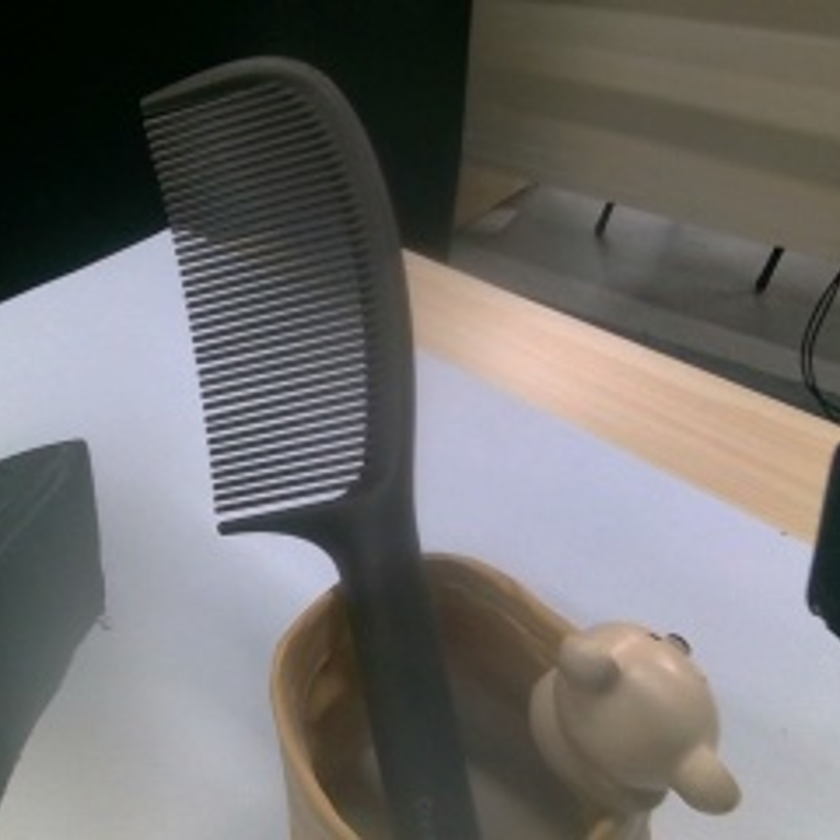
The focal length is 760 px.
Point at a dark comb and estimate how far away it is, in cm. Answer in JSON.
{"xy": [292, 330], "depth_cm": 16.7}
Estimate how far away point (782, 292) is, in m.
1.661
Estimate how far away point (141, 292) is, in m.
0.432
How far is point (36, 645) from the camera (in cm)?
7.5
